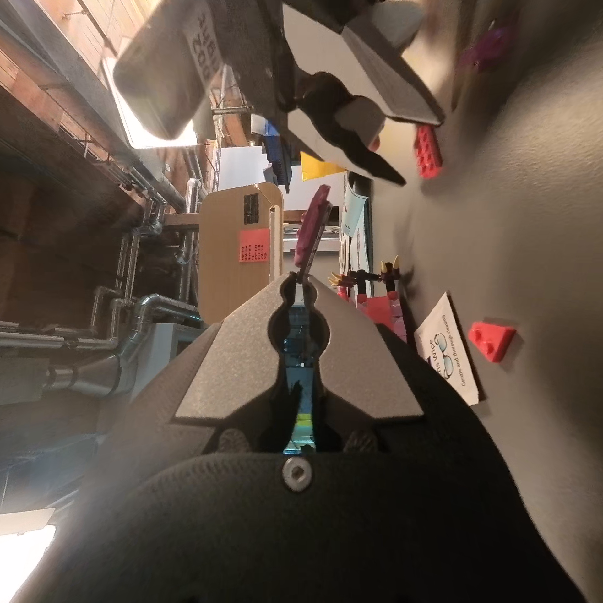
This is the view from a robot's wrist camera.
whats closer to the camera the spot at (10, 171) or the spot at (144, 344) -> spot at (10, 171)
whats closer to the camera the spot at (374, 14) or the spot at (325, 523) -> spot at (325, 523)
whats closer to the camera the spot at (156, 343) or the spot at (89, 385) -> spot at (89, 385)
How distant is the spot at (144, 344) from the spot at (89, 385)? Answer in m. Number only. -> 0.67
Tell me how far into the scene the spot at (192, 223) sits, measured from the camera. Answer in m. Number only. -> 3.20
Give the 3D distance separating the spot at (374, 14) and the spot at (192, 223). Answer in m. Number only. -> 3.47
